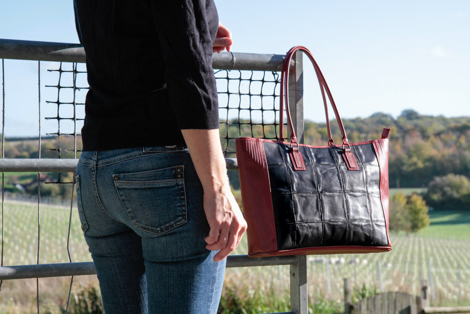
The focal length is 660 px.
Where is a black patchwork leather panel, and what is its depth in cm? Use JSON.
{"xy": [326, 197], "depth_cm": 177.3}
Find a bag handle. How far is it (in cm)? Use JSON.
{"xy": [323, 89], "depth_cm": 192.1}
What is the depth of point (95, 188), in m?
1.38
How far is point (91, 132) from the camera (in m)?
1.40
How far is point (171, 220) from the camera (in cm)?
132.5
